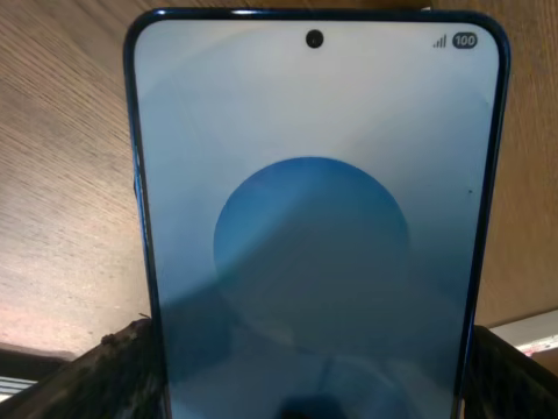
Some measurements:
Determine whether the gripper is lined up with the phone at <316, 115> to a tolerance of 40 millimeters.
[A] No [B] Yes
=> A
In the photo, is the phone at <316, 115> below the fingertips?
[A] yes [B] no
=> B
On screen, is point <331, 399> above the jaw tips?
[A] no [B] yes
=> A
